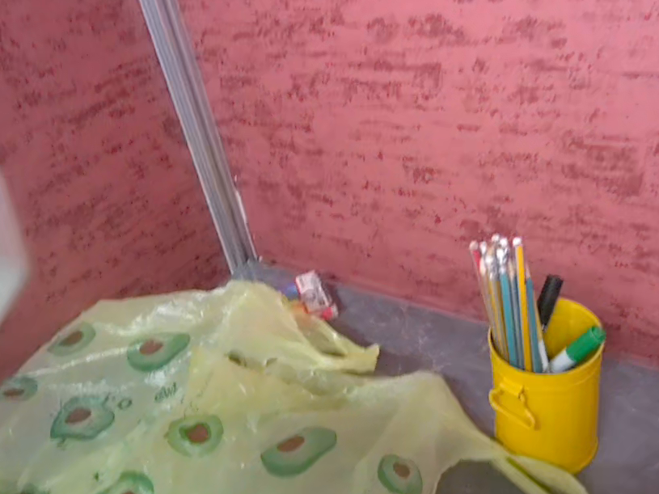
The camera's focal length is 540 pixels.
pixel x=576, y=255 camera range (millimeters):
542
depth at pixel x=602, y=142 (millimeters):
471
Euclidean distance pixel x=44, y=141 to pixel x=192, y=116 (millimeters):
198
farthest of pixel x=192, y=116 and pixel x=345, y=153:
pixel x=192, y=116
pixel x=86, y=173 / pixel x=602, y=142 distance (millimeters):
595
point-to-point distance pixel x=93, y=250–pixel x=576, y=255 (millimeters):
589
pixel x=86, y=173 distance from lens (millimeters):
710
